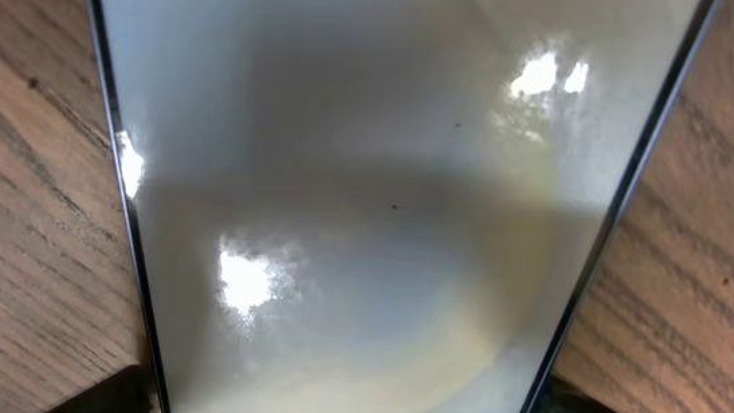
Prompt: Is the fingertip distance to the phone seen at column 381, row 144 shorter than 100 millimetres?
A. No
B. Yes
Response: B.

